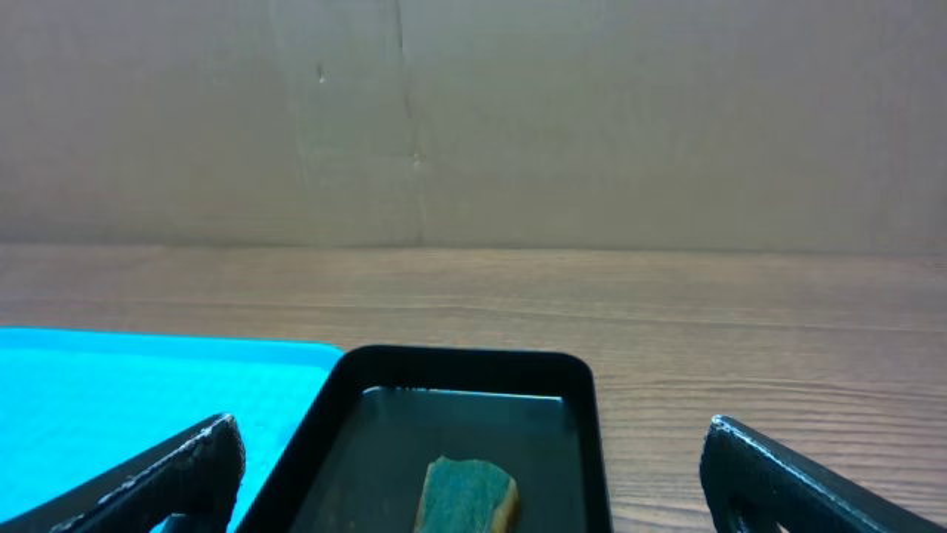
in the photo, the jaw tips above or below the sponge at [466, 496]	Above.
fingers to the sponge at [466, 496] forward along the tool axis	11 cm.
